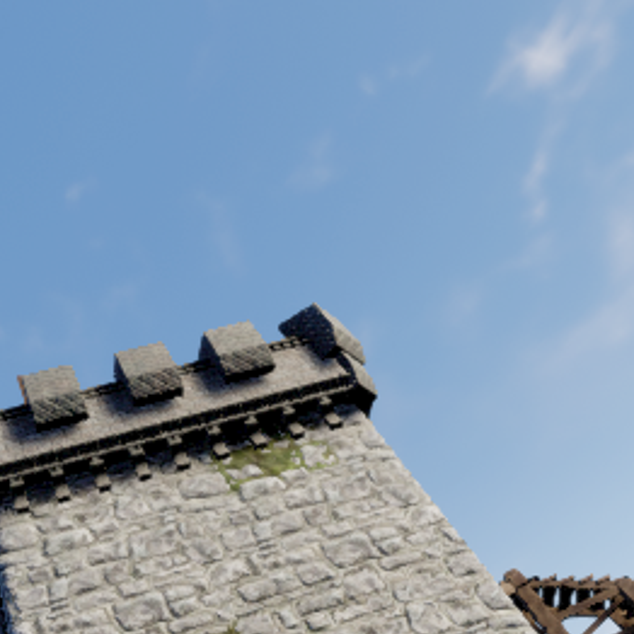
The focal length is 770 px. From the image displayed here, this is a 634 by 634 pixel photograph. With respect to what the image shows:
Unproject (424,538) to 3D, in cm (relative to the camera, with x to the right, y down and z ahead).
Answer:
(226, 486, 1706)

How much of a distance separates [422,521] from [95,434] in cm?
790

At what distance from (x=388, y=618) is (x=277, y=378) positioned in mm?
7300

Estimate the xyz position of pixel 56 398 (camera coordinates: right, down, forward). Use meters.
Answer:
(-6.50, 2.02, 18.63)

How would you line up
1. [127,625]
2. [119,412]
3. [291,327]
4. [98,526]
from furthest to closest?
1. [291,327]
2. [119,412]
3. [98,526]
4. [127,625]

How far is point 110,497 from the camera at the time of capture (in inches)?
679

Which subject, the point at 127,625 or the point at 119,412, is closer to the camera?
the point at 127,625

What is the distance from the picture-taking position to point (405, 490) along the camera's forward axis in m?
18.2

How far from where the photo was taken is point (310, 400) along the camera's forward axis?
2008cm

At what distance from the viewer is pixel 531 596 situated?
1981cm

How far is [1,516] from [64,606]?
10.3ft

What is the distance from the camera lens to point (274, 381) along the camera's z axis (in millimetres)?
20476

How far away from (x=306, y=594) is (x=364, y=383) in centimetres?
663

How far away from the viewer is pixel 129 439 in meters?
18.4

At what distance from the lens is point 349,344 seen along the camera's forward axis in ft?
71.9

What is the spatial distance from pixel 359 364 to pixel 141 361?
5886 millimetres

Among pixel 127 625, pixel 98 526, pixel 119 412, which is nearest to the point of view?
pixel 127 625

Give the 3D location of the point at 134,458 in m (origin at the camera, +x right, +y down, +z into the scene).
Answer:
(-4.36, 3.42, 17.99)

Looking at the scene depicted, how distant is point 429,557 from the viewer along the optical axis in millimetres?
16618

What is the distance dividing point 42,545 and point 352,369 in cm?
918

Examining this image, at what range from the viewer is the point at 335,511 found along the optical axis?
17475mm

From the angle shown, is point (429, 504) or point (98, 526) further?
point (429, 504)

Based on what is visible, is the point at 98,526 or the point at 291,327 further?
the point at 291,327
